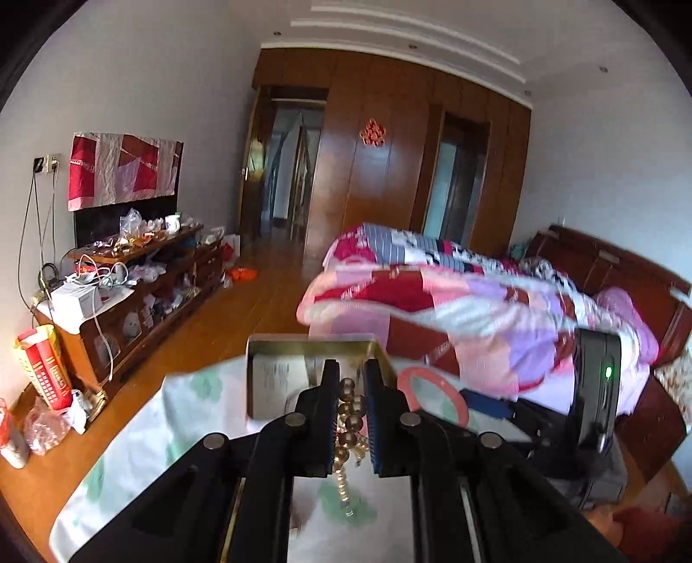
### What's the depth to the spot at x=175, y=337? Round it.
Roughly 50 in.

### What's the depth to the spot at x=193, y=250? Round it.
Roughly 58 in.

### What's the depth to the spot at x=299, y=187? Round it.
Roughly 148 in.

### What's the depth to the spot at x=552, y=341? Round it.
Roughly 25 in.

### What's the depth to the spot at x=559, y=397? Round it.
Roughly 24 in.

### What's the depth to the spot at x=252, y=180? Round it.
Roughly 116 in.

